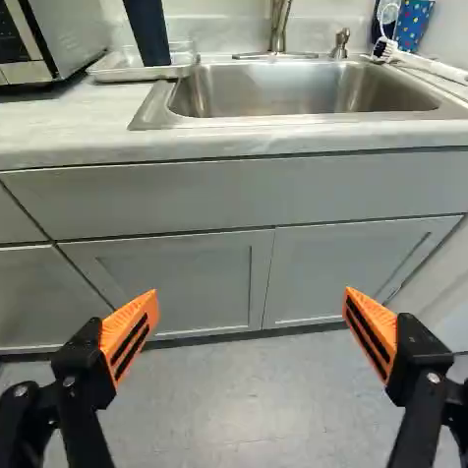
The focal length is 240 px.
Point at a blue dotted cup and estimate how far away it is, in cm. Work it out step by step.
Location: (415, 10)
Edge pixels: (397, 19), (427, 26)
Size in the image = sqrt((427 - 397)^2 + (26 - 19)^2) = 31 px
True size: about 8.6 cm
Depth = focal length * true size / size in the image = 240 * 8.6 / 31 = 66.6 cm
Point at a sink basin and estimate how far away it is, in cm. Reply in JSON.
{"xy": [234, 93], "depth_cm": 69.2}
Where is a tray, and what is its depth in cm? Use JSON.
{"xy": [107, 67], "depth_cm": 51.7}
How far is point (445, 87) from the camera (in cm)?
51.9
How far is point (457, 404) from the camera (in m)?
0.100
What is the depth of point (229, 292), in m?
0.706
